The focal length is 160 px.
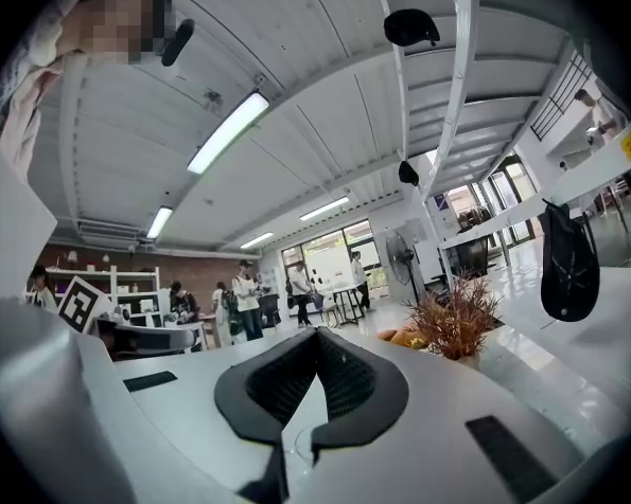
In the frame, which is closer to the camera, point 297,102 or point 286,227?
point 297,102

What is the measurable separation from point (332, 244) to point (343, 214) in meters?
0.957

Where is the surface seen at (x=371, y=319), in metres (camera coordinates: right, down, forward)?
(1.144, 1.374, 3.034)

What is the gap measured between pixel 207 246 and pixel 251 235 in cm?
160.7

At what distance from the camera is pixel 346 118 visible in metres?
1.758

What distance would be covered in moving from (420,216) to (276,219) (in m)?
3.764

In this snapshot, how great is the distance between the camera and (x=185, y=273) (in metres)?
3.873

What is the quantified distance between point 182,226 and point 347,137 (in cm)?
396.9

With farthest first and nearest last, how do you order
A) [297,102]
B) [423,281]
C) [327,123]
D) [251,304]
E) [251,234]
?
[251,234]
[423,281]
[251,304]
[327,123]
[297,102]

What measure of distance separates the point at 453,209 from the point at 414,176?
3.609 meters

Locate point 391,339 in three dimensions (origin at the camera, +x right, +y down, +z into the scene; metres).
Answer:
(0.702, 0.807, 1.292)

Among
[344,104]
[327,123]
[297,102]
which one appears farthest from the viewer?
[327,123]

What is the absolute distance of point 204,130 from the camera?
1.401m

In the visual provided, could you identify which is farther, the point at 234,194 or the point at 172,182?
the point at 234,194

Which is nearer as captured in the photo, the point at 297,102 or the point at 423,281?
the point at 297,102

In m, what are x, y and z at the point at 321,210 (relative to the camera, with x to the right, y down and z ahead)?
(0.143, -0.937, 3.507)

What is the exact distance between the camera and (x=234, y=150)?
1652 millimetres

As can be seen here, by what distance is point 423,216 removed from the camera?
147.64 inches

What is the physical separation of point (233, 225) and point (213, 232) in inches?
27.08

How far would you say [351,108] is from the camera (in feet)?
5.297

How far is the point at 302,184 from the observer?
120.68 inches

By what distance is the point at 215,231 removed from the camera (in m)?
3.930

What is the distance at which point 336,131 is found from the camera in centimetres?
197.3
